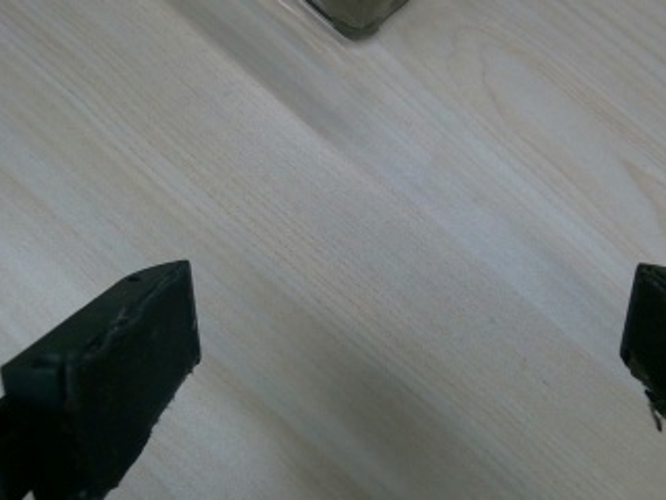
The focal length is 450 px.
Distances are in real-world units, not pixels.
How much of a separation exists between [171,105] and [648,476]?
8.09 inches

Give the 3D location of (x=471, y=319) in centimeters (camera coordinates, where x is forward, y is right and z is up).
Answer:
(15.0, 4.7, -2.4)

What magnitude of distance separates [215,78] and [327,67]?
0.041 m

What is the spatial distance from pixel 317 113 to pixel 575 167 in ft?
0.326

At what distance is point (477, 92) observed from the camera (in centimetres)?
17.0

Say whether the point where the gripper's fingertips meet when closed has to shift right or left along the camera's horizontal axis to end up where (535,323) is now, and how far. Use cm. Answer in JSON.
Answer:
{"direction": "right", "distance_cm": 5.2}

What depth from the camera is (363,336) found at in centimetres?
14.8

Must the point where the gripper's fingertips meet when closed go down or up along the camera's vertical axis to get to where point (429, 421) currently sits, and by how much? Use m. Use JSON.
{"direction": "down", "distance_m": 0.049}

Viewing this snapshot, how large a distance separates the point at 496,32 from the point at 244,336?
0.151m

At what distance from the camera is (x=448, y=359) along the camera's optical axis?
0.483 ft

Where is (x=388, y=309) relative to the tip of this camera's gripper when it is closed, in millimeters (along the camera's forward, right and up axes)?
(39, 1, -13)

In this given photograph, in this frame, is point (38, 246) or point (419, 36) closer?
point (38, 246)

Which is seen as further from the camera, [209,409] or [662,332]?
[209,409]

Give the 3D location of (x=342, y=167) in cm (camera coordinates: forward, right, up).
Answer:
(16.1, 0.4, 2.9)

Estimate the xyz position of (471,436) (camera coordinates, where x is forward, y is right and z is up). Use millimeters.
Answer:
(142, 45, -60)

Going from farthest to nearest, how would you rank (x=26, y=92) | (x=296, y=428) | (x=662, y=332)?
1. (x=26, y=92)
2. (x=296, y=428)
3. (x=662, y=332)

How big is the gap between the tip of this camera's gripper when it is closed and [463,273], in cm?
5.1

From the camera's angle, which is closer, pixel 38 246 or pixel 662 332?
pixel 662 332

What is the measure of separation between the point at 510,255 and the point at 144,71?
0.478 ft

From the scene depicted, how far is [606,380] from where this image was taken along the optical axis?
0.147 meters

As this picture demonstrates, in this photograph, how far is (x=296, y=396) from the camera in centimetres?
14.3

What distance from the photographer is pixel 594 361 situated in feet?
0.488

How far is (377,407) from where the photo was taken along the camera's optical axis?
14.3 centimetres

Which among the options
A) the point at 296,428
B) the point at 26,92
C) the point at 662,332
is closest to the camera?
the point at 662,332

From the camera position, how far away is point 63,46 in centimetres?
16.7

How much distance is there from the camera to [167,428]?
0.459 ft

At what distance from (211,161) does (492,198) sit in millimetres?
100
